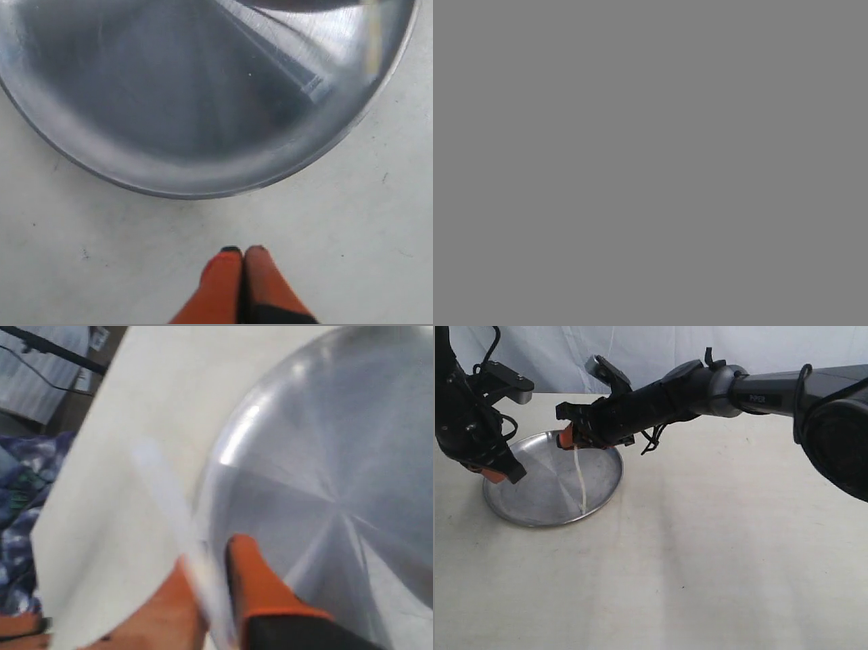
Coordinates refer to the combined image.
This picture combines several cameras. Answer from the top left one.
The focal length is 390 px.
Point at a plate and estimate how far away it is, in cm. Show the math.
Pixel: (187, 168)
Edges: (9, 98), (372, 98)
Apparent span = 372 - 9 = 363 px
Actual span ~ 22.5 cm
Distance from the camera = focal length * actual span / apparent span = 390 * 22.5 / 363 = 24.2 cm
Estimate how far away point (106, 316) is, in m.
0.288
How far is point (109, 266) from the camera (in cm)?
28.0
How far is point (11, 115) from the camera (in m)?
0.267
